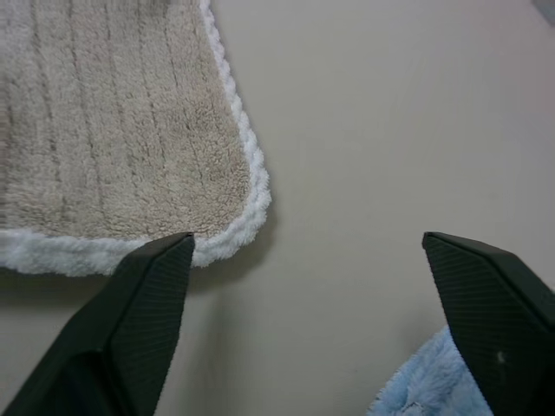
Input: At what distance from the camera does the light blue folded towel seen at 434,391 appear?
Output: 4.5 inches
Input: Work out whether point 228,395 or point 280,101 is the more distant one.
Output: Point 280,101
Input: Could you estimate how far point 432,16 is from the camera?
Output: 9.8 inches
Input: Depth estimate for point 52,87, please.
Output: 4.7 inches
